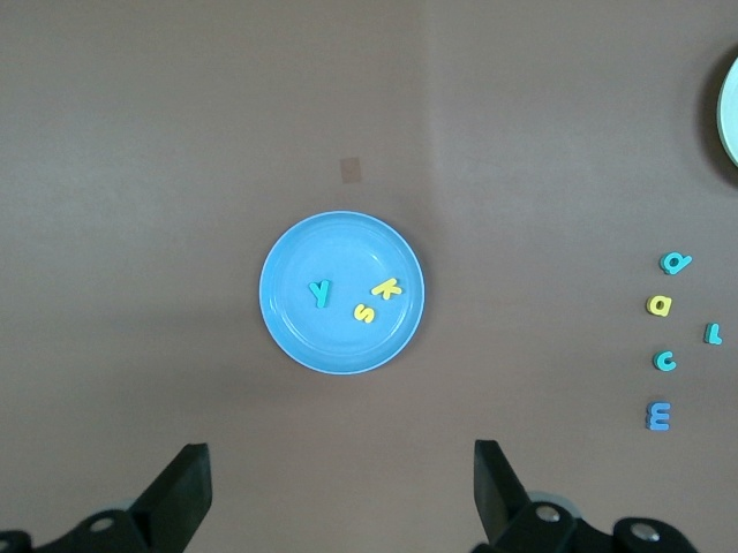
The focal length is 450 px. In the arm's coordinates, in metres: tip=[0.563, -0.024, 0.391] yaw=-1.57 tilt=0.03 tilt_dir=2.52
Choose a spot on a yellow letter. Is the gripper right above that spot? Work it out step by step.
Yellow letter: at (385, 288)
Going straight down, the gripper lands at: (370, 296)
Offset right in the image ~ 0.019 m
Offset up in the image ~ 0.010 m
Image right, in the arm's axes = (cos(yaw), sin(yaw)) = (cos(-1.57), sin(-1.57)) = (0.001, -1.000)
Image up, in the arm's axes = (-sin(yaw), cos(yaw)) = (1.000, 0.001)
Move = offset right * image right + offset up * image up = 0.019 * (0.001, -1.000) + 0.010 * (1.000, 0.001) = (0.010, -0.019) m
Goal = tip + move = (0.563, -0.024) + (0.010, -0.019) = (0.573, -0.043) m
Length of the move = sqrt(0.010**2 + (-0.019)**2) = 0.021 m
Lined up (within 0.02 m)? 0.021 >= 0.02, so no
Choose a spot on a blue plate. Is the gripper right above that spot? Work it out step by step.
Blue plate: at (341, 325)
Going straight down, the gripper lands at: (370, 296)
Offset right in the image ~ -0.036 m
Offset up in the image ~ -0.036 m
Image right, in the arm's axes = (cos(yaw), sin(yaw)) = (cos(-1.57), sin(-1.57)) = (0.001, -1.000)
Image up, in the arm's axes = (-sin(yaw), cos(yaw)) = (1.000, 0.001)
Move = offset right * image right + offset up * image up = -0.036 * (0.001, -1.000) + (-0.036) * (1.000, 0.001) = (-0.036, 0.036) m
Goal = tip + move = (0.563, -0.024) + (-0.036, 0.036) = (0.527, 0.012) m
Length of the move = sqrt((-0.036)**2 + 0.036**2) = 0.051 m
Lined up (within 0.02 m)? 0.051 >= 0.02, so no
